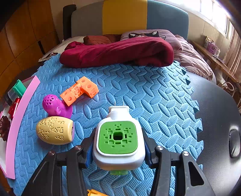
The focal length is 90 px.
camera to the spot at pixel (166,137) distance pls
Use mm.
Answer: Approximately 120 millimeters
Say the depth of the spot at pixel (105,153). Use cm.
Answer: Approximately 7.2 centimeters
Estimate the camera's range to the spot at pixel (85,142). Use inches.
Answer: Approximately 3.4 inches
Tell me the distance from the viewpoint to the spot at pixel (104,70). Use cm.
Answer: Approximately 21.0 centimeters
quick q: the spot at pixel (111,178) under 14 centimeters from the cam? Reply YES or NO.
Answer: YES
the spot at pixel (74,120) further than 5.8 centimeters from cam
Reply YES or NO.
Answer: YES
